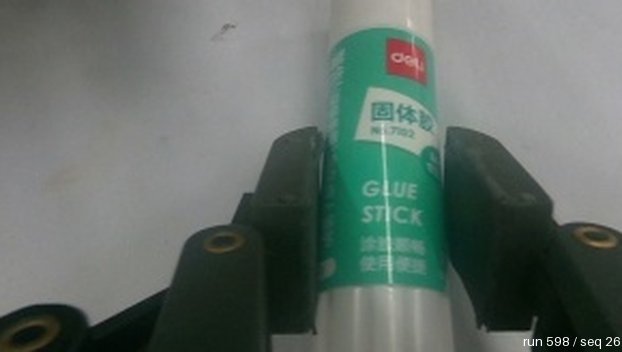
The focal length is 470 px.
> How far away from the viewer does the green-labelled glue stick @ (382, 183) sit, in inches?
3.0 inches
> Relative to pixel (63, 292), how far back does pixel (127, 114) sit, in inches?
0.8 inches
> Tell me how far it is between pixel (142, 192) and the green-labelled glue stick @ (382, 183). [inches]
2.5 inches
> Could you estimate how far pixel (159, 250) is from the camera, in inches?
4.2 inches
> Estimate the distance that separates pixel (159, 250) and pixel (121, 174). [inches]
0.9 inches
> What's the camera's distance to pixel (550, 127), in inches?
4.5 inches
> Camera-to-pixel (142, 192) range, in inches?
4.5 inches
